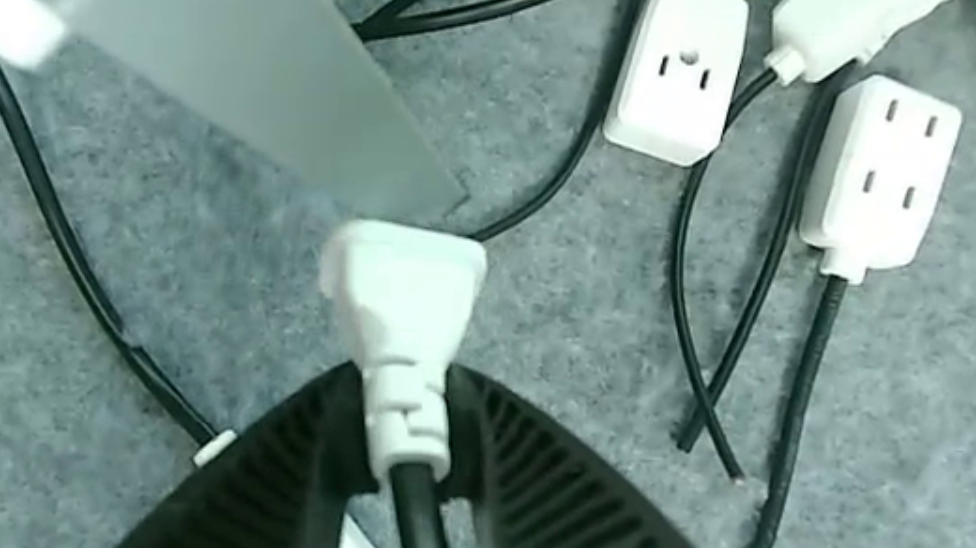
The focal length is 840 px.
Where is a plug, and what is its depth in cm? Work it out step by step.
Location: (884, 156)
Edges: (843, 278), (909, 88)
Size in the image = √((909 − 843)² + (278 − 88)²) = 201 px
True size ≈ 5.6 cm
Distance from the camera = focal length × true size ÷ size in the image = 840 × 5.6 ÷ 201 = 23.4 cm
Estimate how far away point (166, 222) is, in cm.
23.1
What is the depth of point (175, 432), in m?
0.223
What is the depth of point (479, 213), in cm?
23.9
